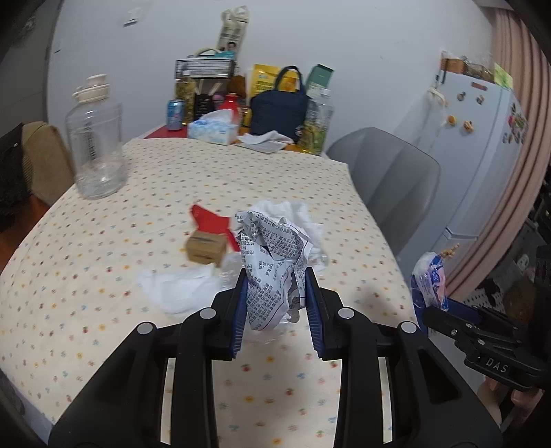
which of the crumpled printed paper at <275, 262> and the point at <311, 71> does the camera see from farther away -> the point at <311, 71>
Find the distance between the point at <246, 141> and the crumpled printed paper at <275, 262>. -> around 62.4 centimetres
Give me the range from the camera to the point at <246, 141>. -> around 65.6 centimetres
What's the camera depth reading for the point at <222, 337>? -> around 6.7 centimetres
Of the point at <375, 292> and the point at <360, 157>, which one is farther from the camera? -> the point at <360, 157>
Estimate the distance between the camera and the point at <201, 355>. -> around 5.3 centimetres
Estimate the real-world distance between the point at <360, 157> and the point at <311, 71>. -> around 51.0 centimetres
